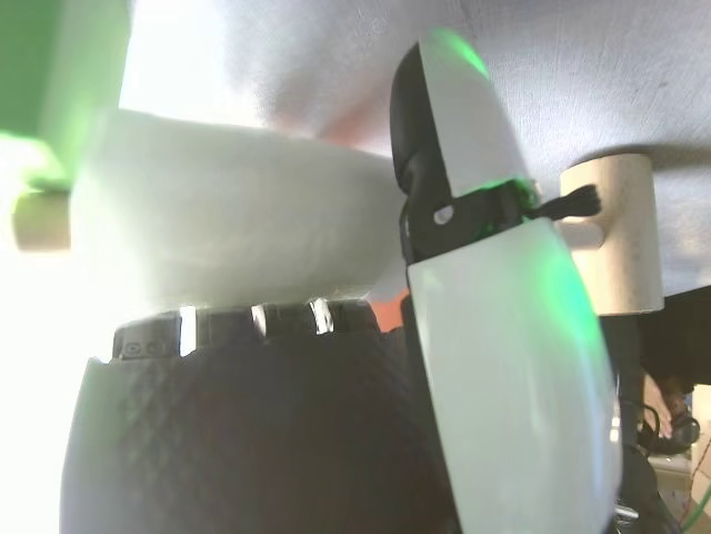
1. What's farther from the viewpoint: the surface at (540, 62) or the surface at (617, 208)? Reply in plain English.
In terms of distance to the camera, between the surface at (540, 62) and the surface at (617, 208) the larger belongs to the surface at (617, 208).
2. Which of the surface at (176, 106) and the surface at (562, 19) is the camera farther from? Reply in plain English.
Between the surface at (176, 106) and the surface at (562, 19), the one lying at greater depth is the surface at (176, 106).
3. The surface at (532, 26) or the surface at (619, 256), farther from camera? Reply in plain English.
Between the surface at (532, 26) and the surface at (619, 256), the one lying at greater depth is the surface at (619, 256).
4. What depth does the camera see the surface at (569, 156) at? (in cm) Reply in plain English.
The depth of the surface at (569, 156) is 15.3 centimetres.
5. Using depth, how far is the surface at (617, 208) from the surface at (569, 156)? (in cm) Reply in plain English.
The 3D distance between the surface at (617, 208) and the surface at (569, 156) comes to 3.1 centimetres.
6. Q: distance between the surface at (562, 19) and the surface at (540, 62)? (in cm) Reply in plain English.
The Euclidean distance from the surface at (562, 19) to the surface at (540, 62) measures 1.5 centimetres.
